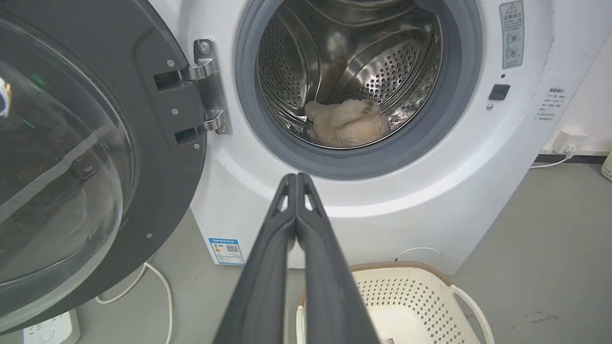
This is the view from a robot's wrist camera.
Prompt: How much distance separates the camera from the point at (468, 287)? [cm] Just the number.
Response: 57.0

Prompt: With the point at (168, 57) as zero, what's the depth of the point at (306, 157)? [cm] Just the number.
Response: 16.3

Prompt: how far apart the point at (168, 57) and the point at (468, 287)
[cm] Just the number.
Response: 78.1

Prompt: Distance of the point at (316, 47) from camera < 32cm?
Response: no

Prompt: Depth of the point at (118, 40) from the viewer? [cm] Just the number.
Response: 22.9

Prompt: How far from the point at (316, 47) is the point at (113, 81)? [cm] Just the number.
Response: 53.4

Prompt: Let me know the depth of the point at (358, 204). [cm] Just the number.
Response: 46.3

